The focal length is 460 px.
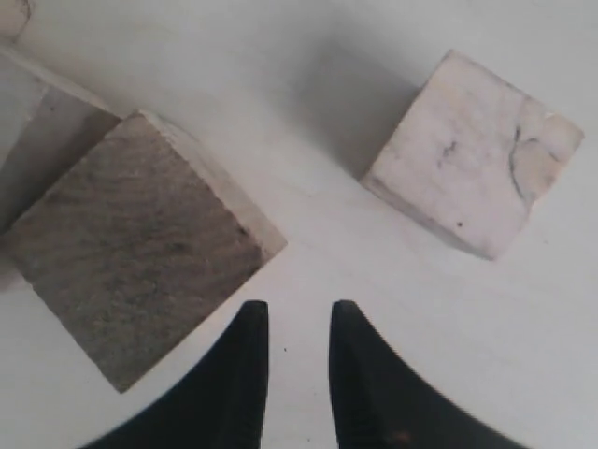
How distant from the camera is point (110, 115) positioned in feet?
0.42

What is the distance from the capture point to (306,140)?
6.15 inches

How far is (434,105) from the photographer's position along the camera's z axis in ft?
0.37

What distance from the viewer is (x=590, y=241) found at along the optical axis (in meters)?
0.15

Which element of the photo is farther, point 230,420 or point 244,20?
point 244,20

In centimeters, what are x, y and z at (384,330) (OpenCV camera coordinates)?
(2.9, 4.2, 15.5)

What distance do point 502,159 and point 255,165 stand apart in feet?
0.26

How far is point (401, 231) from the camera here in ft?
0.51

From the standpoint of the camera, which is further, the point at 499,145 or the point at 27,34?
the point at 27,34

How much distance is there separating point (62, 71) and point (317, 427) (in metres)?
0.15

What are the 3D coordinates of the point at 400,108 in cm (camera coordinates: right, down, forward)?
(3.4, -3.3, 15.4)

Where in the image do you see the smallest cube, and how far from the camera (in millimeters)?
(471, 151), 113 millimeters

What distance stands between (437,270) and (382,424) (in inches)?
3.73

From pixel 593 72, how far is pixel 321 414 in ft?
0.47

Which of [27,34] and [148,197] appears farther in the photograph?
[27,34]

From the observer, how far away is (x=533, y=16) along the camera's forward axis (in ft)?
0.50

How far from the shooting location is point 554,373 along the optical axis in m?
0.15

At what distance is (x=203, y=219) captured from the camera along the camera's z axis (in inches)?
4.07
